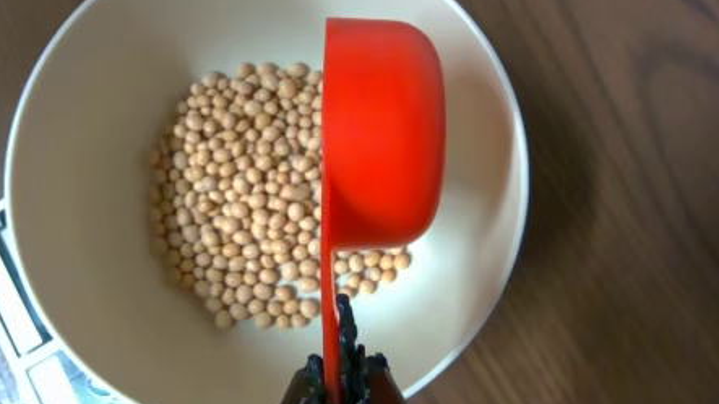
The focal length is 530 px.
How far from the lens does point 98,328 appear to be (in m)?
0.169

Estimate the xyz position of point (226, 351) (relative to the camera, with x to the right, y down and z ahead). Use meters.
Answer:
(-0.052, 0.059, 0.202)

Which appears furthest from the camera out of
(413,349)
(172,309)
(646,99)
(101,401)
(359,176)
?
(646,99)

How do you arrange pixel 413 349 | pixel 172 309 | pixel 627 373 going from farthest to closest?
1. pixel 627 373
2. pixel 172 309
3. pixel 413 349

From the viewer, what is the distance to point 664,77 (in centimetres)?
28.3

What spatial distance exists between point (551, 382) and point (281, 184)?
16.1 cm

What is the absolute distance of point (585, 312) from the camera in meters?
0.262

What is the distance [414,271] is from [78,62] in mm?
147

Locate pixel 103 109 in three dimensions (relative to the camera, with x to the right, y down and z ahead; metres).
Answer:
(-0.096, -0.035, 0.192)

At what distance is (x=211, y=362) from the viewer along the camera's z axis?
0.635ft

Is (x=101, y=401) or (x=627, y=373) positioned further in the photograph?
(x=627, y=373)

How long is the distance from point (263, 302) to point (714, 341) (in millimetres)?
218

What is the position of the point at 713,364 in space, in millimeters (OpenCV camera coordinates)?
(170, 78, 261)

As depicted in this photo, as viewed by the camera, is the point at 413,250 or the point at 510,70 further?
the point at 510,70

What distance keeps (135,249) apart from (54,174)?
0.045 meters

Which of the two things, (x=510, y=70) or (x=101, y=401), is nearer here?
(x=101, y=401)

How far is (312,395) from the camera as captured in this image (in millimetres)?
83

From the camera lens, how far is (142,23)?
0.186 metres

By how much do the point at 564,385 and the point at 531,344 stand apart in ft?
0.080

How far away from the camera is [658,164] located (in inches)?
10.84

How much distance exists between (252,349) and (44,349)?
0.110 meters

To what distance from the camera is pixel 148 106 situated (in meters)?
0.210

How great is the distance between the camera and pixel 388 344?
0.187 m
